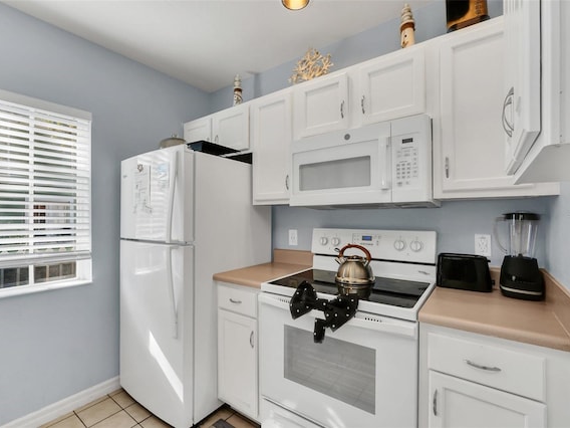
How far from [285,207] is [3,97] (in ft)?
6.34

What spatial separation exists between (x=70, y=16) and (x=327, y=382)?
2.68m

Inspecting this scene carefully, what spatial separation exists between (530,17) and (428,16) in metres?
1.77

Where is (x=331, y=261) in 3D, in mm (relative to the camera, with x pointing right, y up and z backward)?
(329, -338, -2072)

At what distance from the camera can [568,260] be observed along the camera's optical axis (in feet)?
3.60

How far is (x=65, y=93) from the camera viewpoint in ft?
6.60

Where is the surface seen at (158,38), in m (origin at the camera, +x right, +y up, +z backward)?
(-0.93, 1.28, -2.12)

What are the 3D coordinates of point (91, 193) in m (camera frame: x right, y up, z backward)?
(-1.42, 0.15, -2.12)

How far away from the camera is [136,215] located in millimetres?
2020

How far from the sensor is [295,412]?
1.53 meters

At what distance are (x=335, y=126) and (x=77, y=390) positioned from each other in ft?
8.26

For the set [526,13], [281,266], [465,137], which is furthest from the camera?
[281,266]

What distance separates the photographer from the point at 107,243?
2210 mm

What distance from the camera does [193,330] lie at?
5.89 ft

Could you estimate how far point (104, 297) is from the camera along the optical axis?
7.21ft

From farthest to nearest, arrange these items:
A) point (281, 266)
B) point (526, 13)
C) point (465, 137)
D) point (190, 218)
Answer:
point (281, 266) → point (190, 218) → point (465, 137) → point (526, 13)

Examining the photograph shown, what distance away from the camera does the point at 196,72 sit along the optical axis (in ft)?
8.67

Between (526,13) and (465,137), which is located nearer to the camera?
(526,13)

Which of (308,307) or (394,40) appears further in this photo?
(394,40)

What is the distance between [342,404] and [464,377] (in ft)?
1.86

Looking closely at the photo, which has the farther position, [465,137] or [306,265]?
[306,265]

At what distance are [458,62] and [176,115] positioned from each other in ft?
7.52

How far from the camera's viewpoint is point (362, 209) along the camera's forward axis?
6.69 feet
